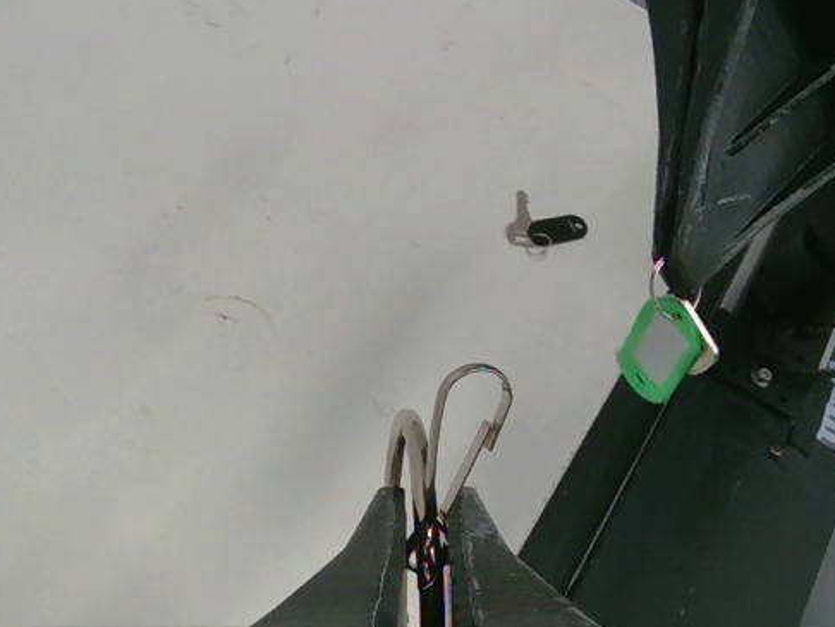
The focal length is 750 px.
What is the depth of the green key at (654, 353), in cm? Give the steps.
Real size ≈ 2.9 cm
Endpoints: (625, 378), (699, 316)
Size in the image = √((699 − 625)² + (378 − 316)²) = 97 px
Depth = focal length × real size ÷ size in the image = 750 × 2.9 ÷ 97 = 22.4 cm
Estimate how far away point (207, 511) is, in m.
0.417
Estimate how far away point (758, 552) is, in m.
0.465
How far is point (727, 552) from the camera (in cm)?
46.2
